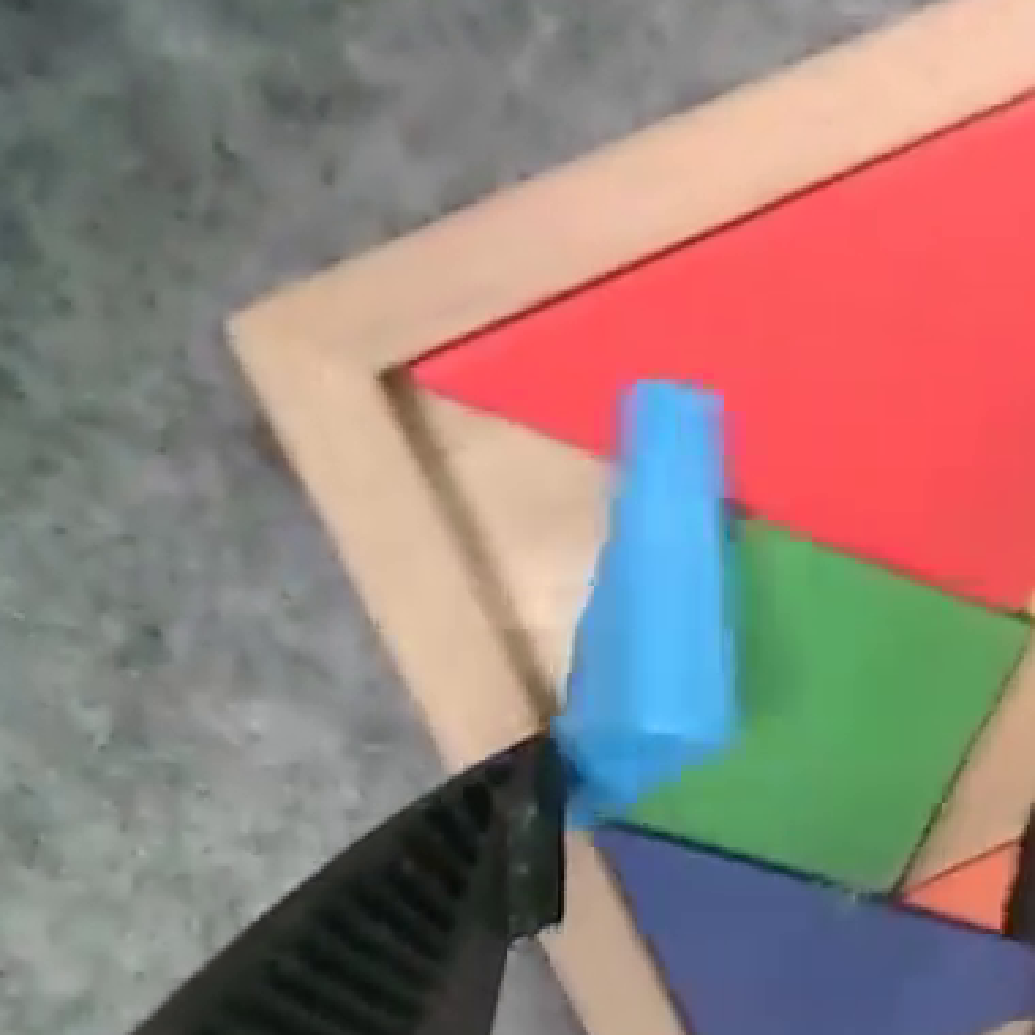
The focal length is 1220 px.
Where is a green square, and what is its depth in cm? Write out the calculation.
Pixel: (856, 682)
Edge pixels: (771, 861), (887, 570)
Apparent size = √((887 − 771)² + (861 − 570)²) = 313 px
Physical size ≈ 3.6 cm
Distance from the camera = focal length × physical size / apparent size = 1220 × 3.6 / 313 = 14.0 cm
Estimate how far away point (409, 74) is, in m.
0.12
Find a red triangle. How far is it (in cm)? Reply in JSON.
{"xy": [911, 314], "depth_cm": 12.3}
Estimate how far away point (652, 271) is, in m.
0.12
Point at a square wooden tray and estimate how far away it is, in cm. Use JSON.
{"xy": [352, 396], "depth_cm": 11.7}
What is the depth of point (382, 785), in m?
0.14
